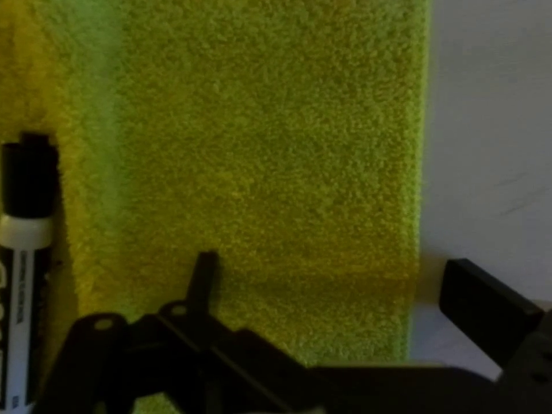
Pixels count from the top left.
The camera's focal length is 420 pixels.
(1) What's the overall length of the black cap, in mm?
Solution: 31
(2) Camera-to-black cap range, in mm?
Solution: 153
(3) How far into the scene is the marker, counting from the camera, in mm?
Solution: 150
